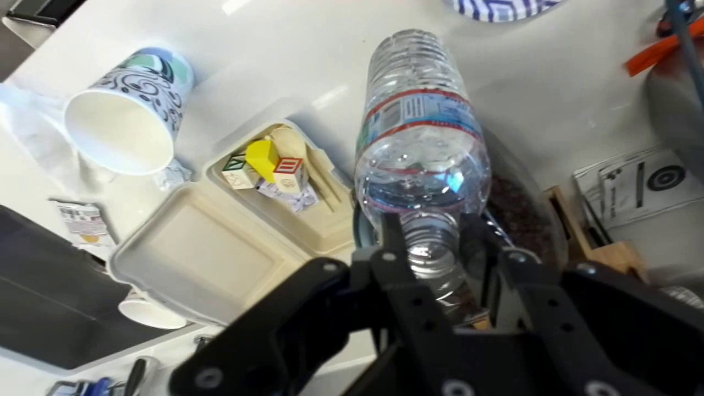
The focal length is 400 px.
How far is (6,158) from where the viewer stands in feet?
1.661

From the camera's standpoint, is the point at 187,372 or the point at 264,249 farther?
the point at 264,249

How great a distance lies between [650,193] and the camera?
531 millimetres

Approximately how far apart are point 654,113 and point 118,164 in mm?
546

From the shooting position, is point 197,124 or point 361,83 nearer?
point 361,83

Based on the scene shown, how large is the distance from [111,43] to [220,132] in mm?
136

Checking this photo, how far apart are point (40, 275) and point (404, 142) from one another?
111.3 centimetres

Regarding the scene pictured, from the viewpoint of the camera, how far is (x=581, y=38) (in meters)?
0.392

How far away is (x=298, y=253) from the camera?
1.901 feet

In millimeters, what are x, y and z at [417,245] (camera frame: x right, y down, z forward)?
(26, 19, 165)

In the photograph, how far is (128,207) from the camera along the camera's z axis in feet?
1.867

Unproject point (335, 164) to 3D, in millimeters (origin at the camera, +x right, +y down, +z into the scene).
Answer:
(-25, -44, 506)

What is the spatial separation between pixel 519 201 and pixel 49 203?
23.61 inches

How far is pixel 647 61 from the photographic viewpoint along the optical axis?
0.405 meters

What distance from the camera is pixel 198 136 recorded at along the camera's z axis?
48.3 cm

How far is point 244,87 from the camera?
436 mm

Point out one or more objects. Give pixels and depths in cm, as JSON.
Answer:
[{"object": "patterned paper cup", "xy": [132, 110], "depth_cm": 34.6}, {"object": "lettered cubes", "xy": [289, 173], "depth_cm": 46.1}, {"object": "open clamshell box", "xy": [220, 253], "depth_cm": 58.0}]

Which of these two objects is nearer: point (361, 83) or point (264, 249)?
point (361, 83)
